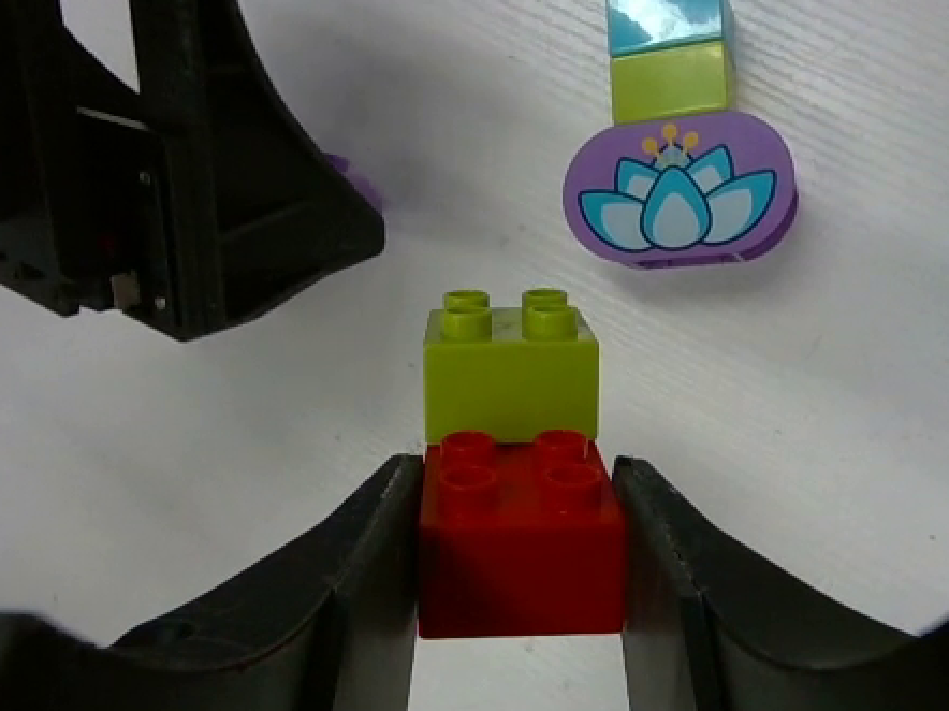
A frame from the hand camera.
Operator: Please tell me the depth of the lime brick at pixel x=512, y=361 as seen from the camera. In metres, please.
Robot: 0.151 metres, roughly.
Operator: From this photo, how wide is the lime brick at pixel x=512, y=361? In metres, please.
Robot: I'd estimate 0.031 metres.
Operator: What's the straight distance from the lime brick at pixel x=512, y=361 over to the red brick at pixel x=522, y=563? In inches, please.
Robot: Roughly 1.6 inches in a straight line.
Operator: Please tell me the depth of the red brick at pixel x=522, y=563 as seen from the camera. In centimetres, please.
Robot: It's roughly 12.4 centimetres from the lens.
